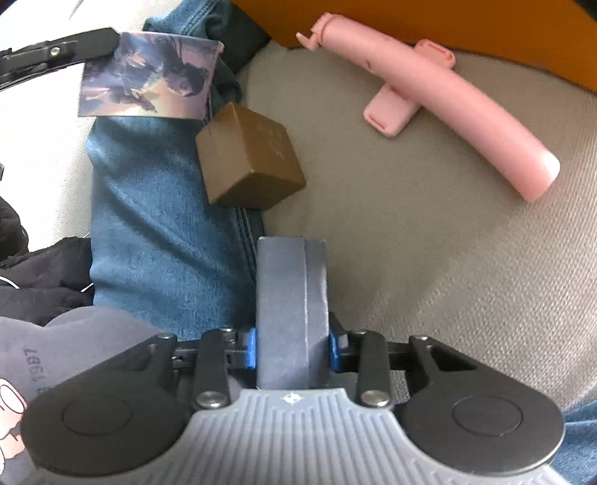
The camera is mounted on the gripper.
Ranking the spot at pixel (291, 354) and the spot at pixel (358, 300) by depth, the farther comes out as the spot at pixel (358, 300).
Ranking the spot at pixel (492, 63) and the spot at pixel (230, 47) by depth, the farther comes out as the spot at pixel (230, 47).
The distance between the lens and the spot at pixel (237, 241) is 20.2 centimeters.
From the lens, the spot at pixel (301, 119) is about 20.9 centimeters away.
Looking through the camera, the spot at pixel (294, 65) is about 22.2 centimeters away.
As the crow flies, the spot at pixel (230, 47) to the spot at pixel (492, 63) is 25.3 centimeters.
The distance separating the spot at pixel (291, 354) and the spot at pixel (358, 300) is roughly 7.8 centimeters.
